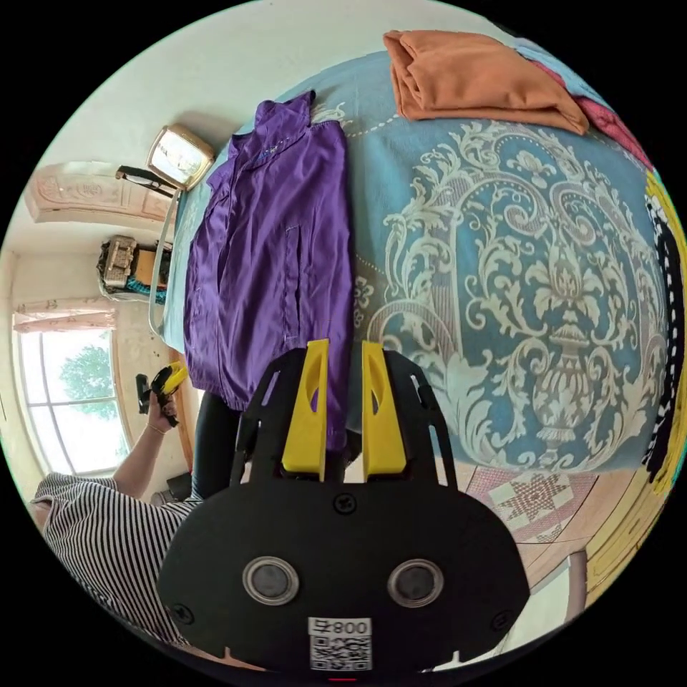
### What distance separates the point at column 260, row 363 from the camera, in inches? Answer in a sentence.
The depth of the point at column 260, row 363 is 13.0in.

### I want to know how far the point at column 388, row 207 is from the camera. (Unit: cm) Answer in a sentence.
The point at column 388, row 207 appears at a camera distance of 21.7cm.

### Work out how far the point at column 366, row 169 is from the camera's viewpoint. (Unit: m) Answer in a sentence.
The camera sees the point at column 366, row 169 at a depth of 0.227m.

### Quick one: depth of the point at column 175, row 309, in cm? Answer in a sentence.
The camera is separated from the point at column 175, row 309 by 72.8cm.

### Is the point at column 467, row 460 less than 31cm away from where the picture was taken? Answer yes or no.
Yes.

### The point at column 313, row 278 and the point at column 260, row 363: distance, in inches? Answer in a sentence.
Going straight from the point at column 313, row 278 to the point at column 260, row 363 covers 6.8in.

